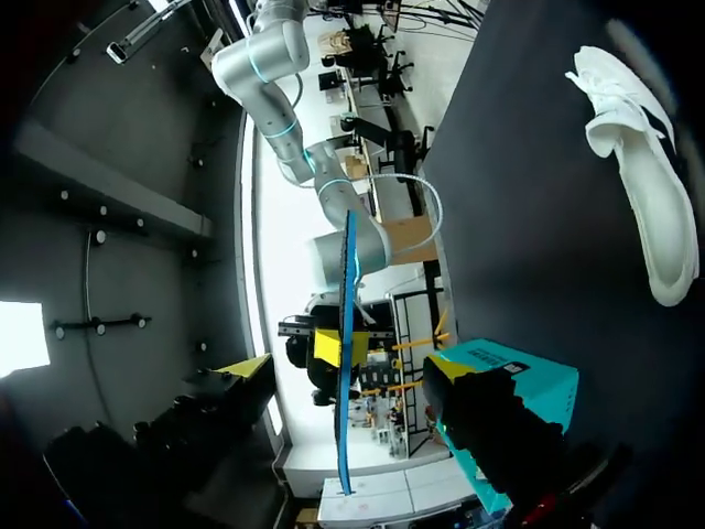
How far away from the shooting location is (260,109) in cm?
36.0

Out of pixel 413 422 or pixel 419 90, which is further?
pixel 413 422

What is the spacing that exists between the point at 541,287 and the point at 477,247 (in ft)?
0.863

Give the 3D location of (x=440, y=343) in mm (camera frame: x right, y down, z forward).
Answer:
(941, 763, 2226)

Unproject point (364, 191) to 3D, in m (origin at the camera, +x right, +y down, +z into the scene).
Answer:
(0.196, -1.111, 3.139)

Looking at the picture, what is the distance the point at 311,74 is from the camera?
3585 mm

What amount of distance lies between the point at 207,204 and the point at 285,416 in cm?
352.2

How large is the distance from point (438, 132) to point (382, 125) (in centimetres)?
340.8

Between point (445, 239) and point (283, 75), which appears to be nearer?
point (283, 75)

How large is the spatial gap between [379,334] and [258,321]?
9.749ft

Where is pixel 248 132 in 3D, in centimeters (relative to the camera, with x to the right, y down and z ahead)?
(-168.2, -227.6, 309.8)

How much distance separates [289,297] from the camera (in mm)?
3188

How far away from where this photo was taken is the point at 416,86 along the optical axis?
2131 millimetres

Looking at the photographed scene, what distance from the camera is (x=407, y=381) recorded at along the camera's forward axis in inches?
117.68

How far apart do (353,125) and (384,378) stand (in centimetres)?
292.6

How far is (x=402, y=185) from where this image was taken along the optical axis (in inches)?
127.05

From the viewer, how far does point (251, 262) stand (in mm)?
2985

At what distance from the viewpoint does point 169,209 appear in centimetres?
192.7

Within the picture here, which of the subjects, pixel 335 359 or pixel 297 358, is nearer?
pixel 335 359

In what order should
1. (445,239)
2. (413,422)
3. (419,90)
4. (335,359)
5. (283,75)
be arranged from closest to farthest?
1. (335,359)
2. (283,75)
3. (445,239)
4. (419,90)
5. (413,422)

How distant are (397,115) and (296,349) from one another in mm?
3809

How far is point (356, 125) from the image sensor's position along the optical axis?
2.159m

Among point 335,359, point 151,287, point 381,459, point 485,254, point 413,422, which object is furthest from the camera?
point 413,422
